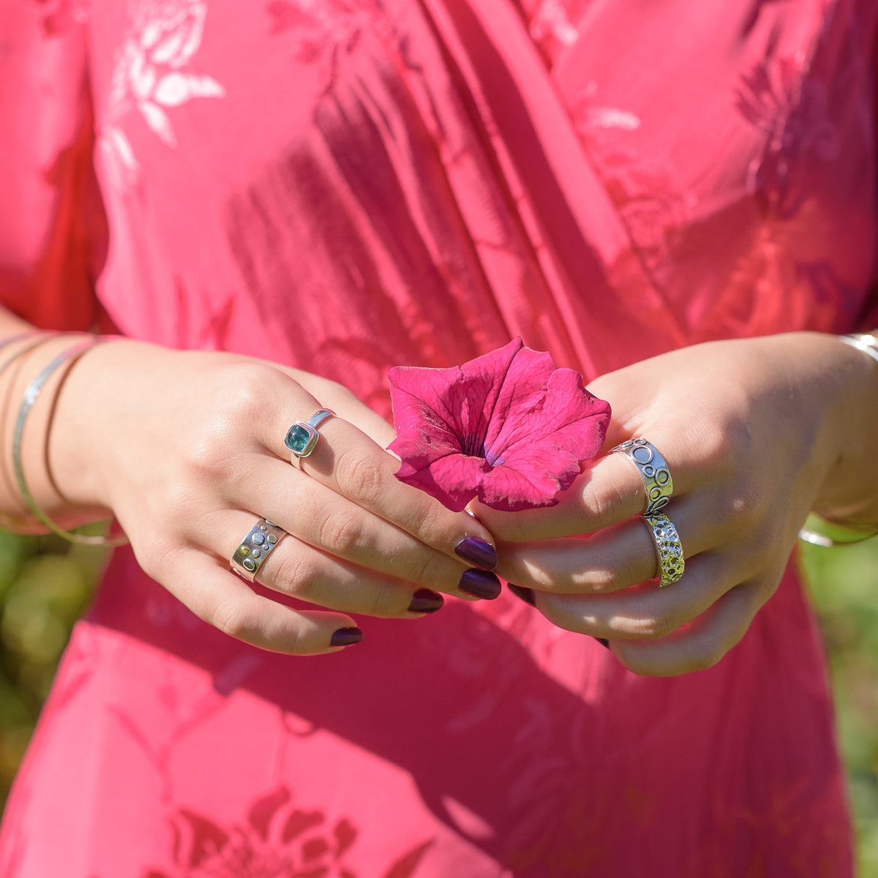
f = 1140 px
The width of the thin silver bangle near (x=16, y=451) is 7 cm.
Width-wise, the pink petunia flower comes in at 6 cm.
When the ring with blue gemstone near (x=306, y=435) and the thin silver bangle near (x=16, y=451) are compared by distance to the camera, the closer is the ring with blue gemstone.
As the crow flies, the pink petunia flower near (x=494, y=427) to the silver ring near (x=650, y=471) is 5 cm.
Lengthwise, the silver ring near (x=650, y=471) comes in at around 2 cm.
